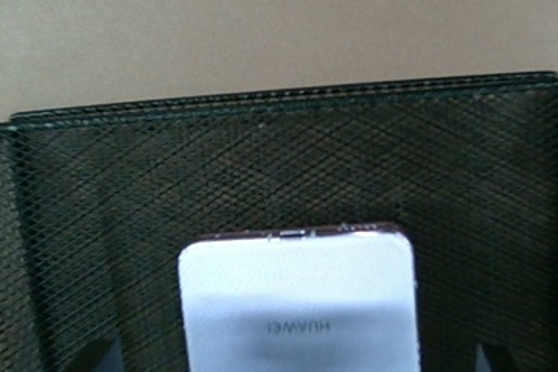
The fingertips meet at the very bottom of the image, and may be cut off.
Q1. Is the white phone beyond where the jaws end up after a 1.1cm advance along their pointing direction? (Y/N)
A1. Y

